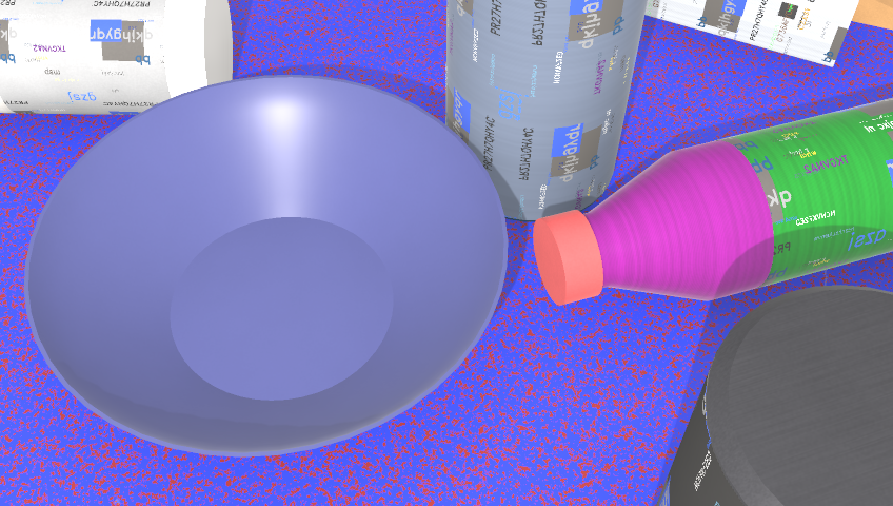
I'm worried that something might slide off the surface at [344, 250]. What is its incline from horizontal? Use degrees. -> 0
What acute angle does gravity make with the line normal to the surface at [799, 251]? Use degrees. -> 74
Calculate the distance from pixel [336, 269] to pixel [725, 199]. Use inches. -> 5.3
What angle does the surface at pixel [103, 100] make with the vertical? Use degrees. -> 9
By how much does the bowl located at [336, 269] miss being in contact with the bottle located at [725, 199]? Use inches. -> 0.5
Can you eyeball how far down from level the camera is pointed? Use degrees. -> 53
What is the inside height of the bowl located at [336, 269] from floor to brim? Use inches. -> 1.4
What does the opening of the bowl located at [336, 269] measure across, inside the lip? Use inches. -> 5.9
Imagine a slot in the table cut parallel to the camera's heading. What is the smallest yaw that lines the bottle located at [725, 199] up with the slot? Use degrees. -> 72
